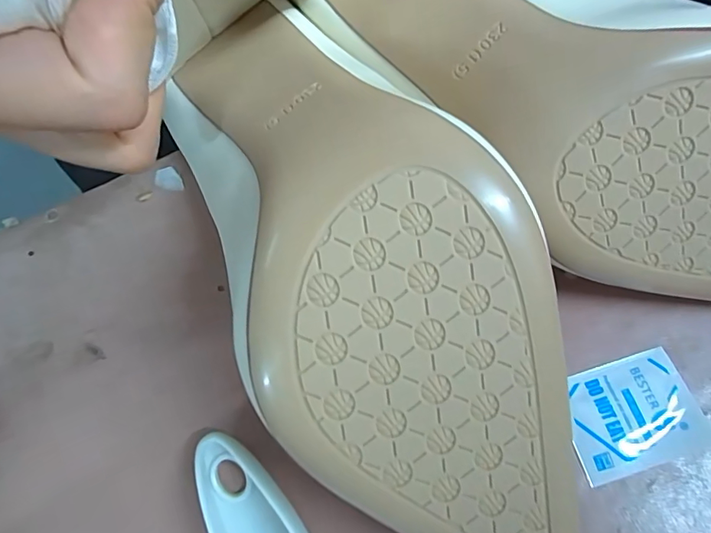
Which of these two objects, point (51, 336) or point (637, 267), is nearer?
point (637, 267)

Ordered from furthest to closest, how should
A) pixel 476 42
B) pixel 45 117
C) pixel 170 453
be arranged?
pixel 170 453
pixel 476 42
pixel 45 117

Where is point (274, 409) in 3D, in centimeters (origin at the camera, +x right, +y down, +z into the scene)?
(-1.7, 3.0, 9.9)

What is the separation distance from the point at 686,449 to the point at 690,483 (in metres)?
0.011

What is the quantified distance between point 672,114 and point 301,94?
91 millimetres

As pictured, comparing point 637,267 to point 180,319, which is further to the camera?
point 180,319

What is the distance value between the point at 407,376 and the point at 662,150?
8.5 centimetres

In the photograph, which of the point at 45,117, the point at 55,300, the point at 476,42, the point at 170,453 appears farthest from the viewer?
the point at 55,300

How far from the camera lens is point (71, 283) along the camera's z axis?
0.589 ft

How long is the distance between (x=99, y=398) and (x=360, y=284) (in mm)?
118

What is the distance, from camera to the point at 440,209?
9.6 centimetres

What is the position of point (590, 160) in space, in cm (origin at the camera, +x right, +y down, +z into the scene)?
(5.9, -2.7, 11.4)

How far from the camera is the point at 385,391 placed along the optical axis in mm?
99

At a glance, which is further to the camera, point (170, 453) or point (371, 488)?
point (170, 453)

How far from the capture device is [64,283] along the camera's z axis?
7.07 inches

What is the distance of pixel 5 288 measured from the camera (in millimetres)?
180

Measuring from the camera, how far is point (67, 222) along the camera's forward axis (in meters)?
0.186

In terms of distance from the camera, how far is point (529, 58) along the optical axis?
11.7 centimetres

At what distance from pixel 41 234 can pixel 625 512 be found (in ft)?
0.753

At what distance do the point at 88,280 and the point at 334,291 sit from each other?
12.7 cm

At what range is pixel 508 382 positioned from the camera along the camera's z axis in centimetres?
10.1

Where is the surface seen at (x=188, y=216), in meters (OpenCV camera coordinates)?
(-0.065, -0.019, 0.185)

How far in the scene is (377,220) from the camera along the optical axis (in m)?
0.097
